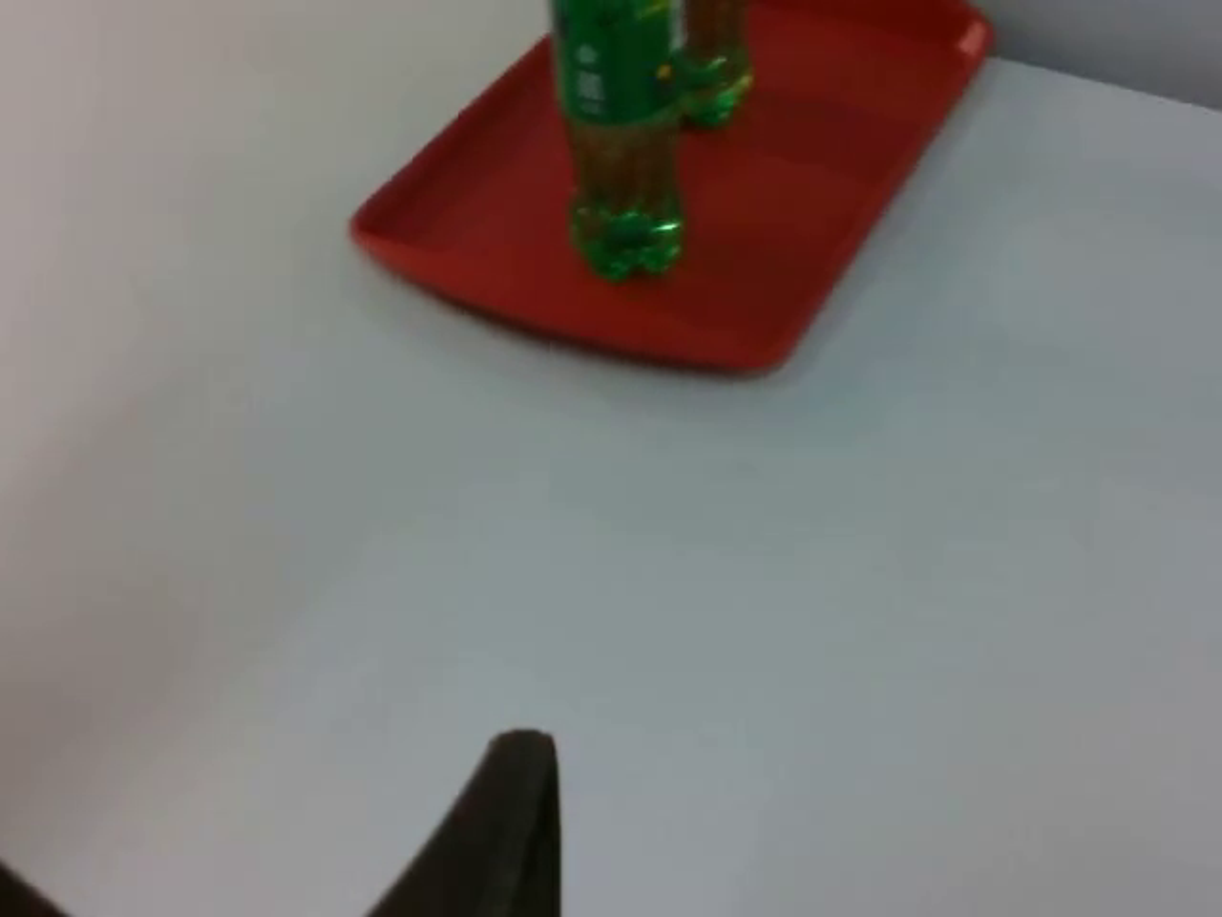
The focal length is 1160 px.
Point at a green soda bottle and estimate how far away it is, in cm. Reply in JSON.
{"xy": [613, 42], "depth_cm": 50.1}
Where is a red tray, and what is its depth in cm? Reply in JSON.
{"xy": [860, 77], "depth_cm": 71.3}
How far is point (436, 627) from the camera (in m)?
0.47
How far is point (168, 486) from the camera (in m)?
0.54
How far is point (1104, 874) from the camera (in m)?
0.39
